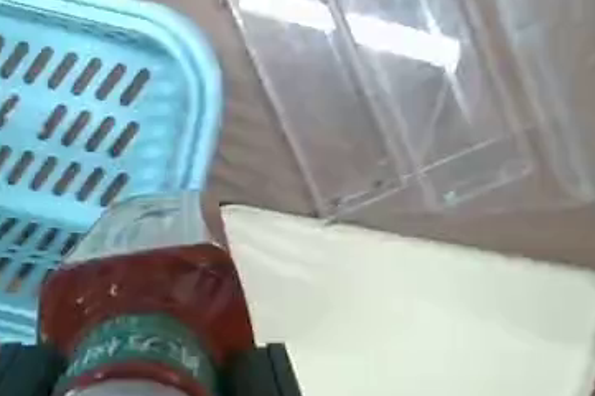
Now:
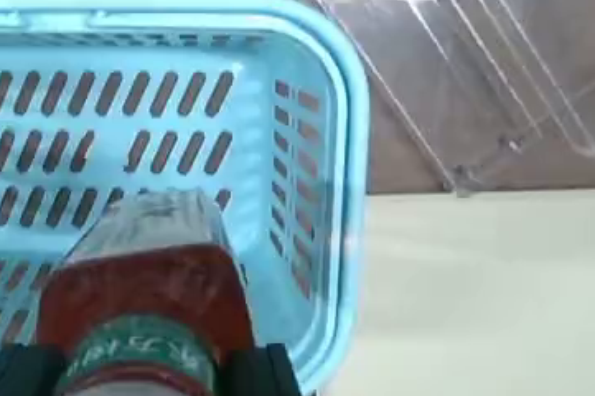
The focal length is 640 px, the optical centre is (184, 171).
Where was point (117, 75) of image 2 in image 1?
[49, 50]
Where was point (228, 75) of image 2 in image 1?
[145, 72]
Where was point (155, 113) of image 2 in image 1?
[76, 91]
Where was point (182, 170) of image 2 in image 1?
[89, 148]
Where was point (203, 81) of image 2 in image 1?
[123, 73]
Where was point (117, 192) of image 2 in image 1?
[28, 155]
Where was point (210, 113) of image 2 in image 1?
[124, 102]
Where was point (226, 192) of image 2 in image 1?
[125, 176]
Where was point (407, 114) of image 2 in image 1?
[298, 142]
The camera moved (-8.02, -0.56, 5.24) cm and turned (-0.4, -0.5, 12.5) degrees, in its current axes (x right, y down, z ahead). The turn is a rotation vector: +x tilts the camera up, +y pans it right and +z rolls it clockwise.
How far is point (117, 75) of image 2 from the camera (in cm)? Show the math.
Same point in image 1: (49, 50)
Lens distortion: small
With the camera's turn undone = (49, 50) rotated by (0.4, 0.5, -12.5) degrees = (31, 77)
Shift in x = 31 - 117 = -86 px
Pixels from centre = 31 - 184 = -153 px
Depth = (focal length · move right - pixels from centre · move ahead) / shift = (640 · (-8.02) - (-153) · 5.24) / (-86) = (-5132.8 - (-801.72)) / (-86) = -4331.08 / (-86) = 50.4 cm
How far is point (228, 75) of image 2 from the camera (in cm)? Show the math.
Same point in image 1: (145, 72)
Lens distortion: small
With the camera's turn undone = (145, 72) rotated by (0.4, 0.5, -12.5) degrees = (130, 78)
Shift in x = 130 - 228 = -98 px
Pixels from centre = 130 - 184 = -54 px
Depth = (focal length · move right - pixels from centre · move ahead) / shift = (640 · (-8.02) - (-54) · 5.24) / (-98) = (-5132.8 - (-282.96)) / (-98) = -4849.84 / (-98) = 49.5 cm
